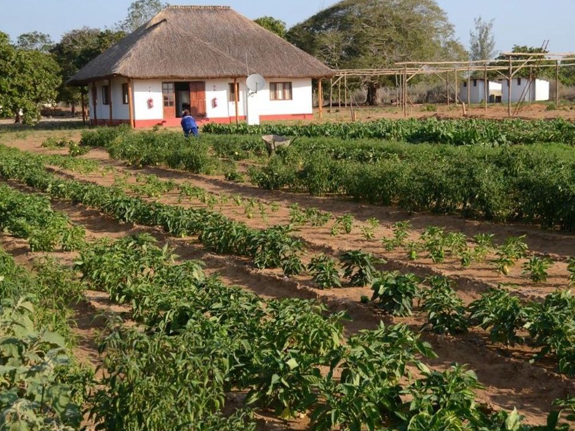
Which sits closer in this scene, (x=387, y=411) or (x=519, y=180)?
(x=387, y=411)

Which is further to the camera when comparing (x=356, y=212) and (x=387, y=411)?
(x=356, y=212)

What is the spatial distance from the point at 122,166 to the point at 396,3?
3823cm

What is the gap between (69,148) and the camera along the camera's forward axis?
2428 centimetres

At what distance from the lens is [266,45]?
37551 millimetres

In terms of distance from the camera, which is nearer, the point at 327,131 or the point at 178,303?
the point at 178,303

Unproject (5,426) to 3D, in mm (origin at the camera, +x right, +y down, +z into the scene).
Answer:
(-1341, 1005, 3551)

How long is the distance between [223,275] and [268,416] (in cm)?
396

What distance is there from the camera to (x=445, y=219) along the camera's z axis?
11.4 meters

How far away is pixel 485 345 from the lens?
6.33 metres

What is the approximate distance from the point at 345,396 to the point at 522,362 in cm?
215

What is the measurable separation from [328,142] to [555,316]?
42.4 feet

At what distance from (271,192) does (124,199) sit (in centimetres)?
365

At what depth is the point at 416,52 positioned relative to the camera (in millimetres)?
52918

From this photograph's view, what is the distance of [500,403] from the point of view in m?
5.37

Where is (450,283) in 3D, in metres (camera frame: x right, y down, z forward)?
(1.69, 0.71, 7.67)

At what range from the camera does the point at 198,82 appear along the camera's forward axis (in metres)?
34.3

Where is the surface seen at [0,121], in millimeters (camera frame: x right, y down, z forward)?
(-19690, -6483, 51405)

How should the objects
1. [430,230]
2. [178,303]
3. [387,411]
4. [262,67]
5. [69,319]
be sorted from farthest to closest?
[262,67]
[430,230]
[69,319]
[178,303]
[387,411]

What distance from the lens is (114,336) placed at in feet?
13.5

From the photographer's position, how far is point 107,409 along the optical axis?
3.96 metres

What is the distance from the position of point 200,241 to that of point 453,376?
647 centimetres

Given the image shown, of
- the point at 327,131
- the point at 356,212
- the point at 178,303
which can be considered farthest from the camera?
the point at 327,131
